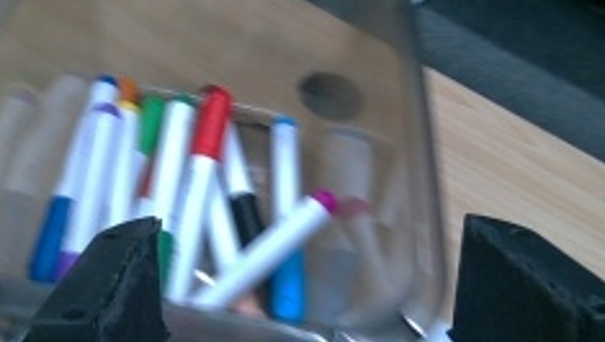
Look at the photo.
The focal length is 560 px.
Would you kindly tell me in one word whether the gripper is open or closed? Open
In this image, is pixel (536, 304) over 100mm away from the camera? Return a boolean. false
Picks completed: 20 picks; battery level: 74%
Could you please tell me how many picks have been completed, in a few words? 20 picks
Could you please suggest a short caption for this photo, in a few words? Colourful markers in a clear container
what is distance of the markers at (199, 189) to the camera Depth: 285mm.
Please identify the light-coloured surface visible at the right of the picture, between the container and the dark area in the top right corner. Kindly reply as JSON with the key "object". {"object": "wooden tabletop"}
Guess how far pixel (521, 93) is from the lens. About 1580mm.
